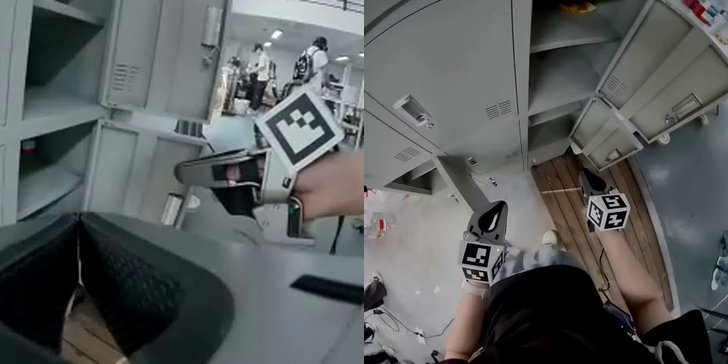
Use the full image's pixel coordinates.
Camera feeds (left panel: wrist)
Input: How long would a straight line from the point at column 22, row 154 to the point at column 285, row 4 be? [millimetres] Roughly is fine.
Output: 6508 millimeters
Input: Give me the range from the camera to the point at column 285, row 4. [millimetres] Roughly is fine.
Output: 4877 millimeters
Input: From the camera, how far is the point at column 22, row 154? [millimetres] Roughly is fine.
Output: 610 millimeters
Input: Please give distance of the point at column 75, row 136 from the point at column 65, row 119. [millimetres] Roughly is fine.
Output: 237 millimeters
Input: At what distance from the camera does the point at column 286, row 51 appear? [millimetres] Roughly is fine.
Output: 5058 millimeters
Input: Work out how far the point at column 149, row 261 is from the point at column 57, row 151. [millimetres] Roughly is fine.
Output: 672 millimeters
